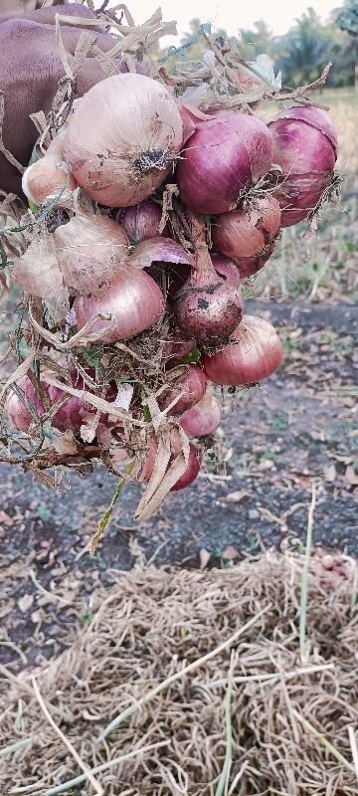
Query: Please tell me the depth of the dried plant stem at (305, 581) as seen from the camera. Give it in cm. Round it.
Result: That's 100 centimetres.
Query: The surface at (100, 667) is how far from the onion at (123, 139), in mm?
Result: It comes to 706 millimetres.
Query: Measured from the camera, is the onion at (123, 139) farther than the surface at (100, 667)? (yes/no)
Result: no
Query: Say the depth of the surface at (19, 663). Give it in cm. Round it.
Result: 120 centimetres, roughly.
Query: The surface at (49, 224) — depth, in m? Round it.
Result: Looks like 0.56 metres.
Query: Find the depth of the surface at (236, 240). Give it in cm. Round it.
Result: Somewhere near 59 centimetres.
